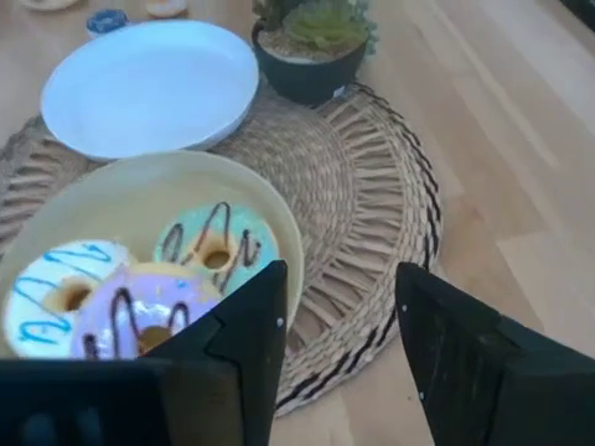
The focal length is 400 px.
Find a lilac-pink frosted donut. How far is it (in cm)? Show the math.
Pixel: (155, 296)
Edges: (71, 352), (192, 271)
Size in pixels = √((192 − 71)² + (352 − 271)²) = 146 px
Actual size ≈ 7.2 cm
Depth = focal length × actual size ÷ size in pixels = 400 × 7.2 ÷ 146 = 19.7 cm
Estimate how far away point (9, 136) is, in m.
0.373
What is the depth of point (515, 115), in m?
0.378
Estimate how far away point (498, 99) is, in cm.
39.0
